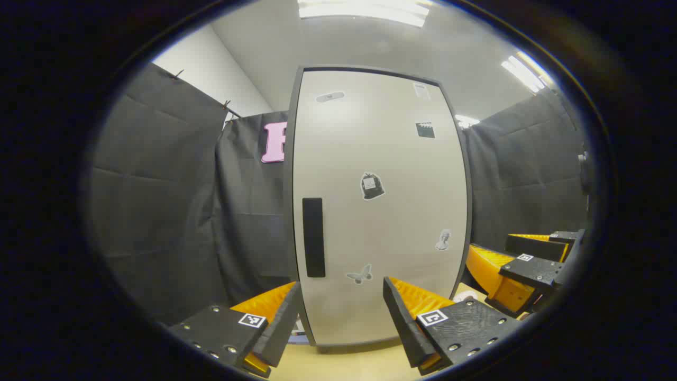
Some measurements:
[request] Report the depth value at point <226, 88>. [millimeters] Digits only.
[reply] 1226
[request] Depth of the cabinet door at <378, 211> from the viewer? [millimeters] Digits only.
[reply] 303
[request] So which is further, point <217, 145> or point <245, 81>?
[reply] point <245, 81>
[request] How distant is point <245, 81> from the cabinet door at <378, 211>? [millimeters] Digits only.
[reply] 2639
